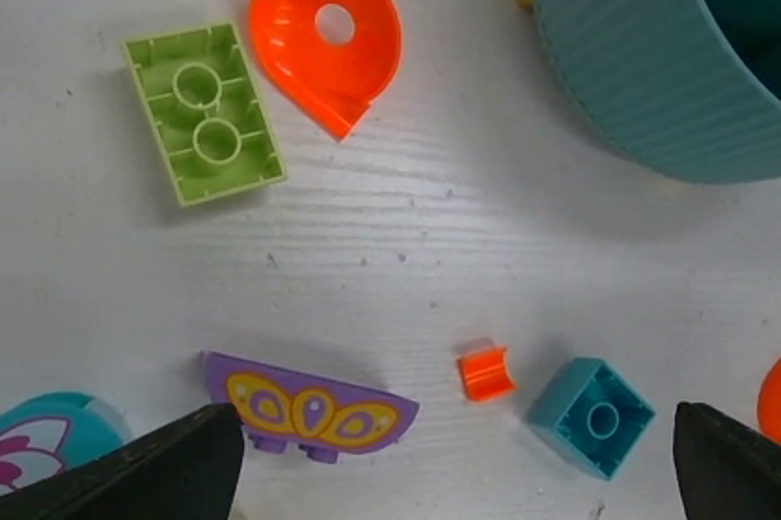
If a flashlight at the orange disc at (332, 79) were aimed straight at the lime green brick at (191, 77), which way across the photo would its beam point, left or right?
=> left
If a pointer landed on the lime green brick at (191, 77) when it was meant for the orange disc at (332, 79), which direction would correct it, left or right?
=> right
